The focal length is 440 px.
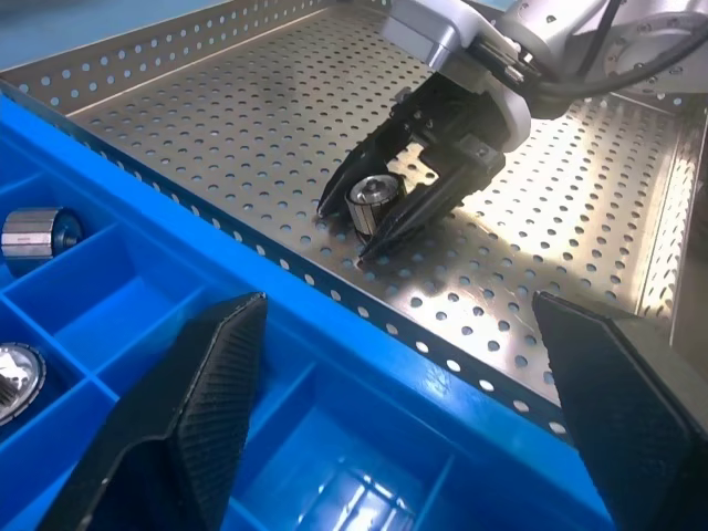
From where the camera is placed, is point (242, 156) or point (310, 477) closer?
point (310, 477)

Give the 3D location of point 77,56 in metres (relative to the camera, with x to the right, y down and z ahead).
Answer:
(-0.201, -0.155, 0.314)

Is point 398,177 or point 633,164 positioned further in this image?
point 633,164

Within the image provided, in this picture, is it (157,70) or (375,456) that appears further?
(157,70)

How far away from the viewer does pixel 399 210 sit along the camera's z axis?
241 millimetres

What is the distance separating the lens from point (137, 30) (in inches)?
13.43

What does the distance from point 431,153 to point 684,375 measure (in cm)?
18.9

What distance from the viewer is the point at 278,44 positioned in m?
0.439

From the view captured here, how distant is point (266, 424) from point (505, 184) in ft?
0.836

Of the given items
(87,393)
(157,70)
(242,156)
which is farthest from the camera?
(157,70)

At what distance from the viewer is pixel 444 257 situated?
10.17 inches

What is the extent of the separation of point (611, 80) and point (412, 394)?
17.0 centimetres

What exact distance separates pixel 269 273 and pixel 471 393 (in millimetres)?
80

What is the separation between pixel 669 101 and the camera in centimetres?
41.6

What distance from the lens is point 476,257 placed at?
0.859ft

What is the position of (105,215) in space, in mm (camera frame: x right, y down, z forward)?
(-112, -24, 195)

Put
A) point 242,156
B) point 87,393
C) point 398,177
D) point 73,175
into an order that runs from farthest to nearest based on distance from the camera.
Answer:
point 242,156, point 398,177, point 73,175, point 87,393

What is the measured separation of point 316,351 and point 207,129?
0.790 feet

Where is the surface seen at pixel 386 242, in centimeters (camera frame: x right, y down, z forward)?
(1.9, -1.4, 24.3)

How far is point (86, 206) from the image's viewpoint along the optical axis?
201 mm

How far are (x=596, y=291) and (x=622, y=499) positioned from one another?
0.700 feet

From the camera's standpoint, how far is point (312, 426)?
0.558ft

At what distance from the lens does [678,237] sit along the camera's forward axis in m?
0.263
